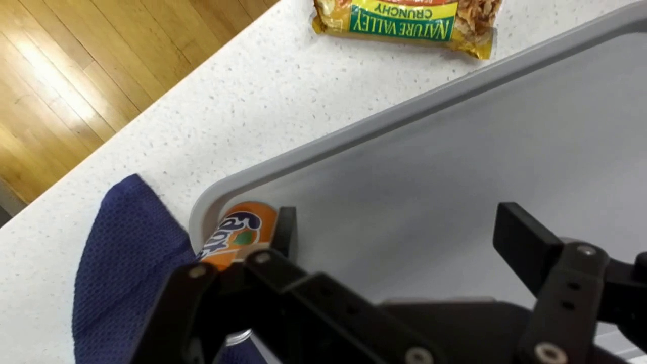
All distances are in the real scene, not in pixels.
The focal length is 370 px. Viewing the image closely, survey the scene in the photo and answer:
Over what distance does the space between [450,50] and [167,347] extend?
0.256 metres

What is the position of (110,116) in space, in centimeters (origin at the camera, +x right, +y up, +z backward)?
(-67.3, 20.6, -115.7)

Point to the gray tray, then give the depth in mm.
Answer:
(429, 172), 296 mm

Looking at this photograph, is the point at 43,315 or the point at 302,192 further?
the point at 43,315

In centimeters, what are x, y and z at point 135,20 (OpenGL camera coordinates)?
(-53.5, 45.4, -104.2)

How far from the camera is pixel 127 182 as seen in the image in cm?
30.9

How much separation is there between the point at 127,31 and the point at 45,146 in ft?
1.622

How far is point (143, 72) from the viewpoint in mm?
1098

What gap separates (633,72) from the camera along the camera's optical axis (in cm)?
26.2

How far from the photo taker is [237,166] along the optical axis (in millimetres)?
311

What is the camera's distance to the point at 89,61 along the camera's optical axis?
3.594ft

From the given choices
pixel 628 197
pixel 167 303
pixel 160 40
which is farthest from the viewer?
pixel 160 40

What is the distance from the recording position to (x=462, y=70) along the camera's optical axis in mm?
271

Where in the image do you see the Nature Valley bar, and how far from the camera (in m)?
[404, 23], 0.246 m

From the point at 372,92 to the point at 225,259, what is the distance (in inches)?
6.31

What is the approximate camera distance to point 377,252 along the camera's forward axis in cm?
32.3

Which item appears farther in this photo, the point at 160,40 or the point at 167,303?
the point at 160,40

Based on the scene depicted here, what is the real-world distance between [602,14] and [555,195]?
13.2 cm

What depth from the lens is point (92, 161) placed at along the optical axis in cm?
31.0
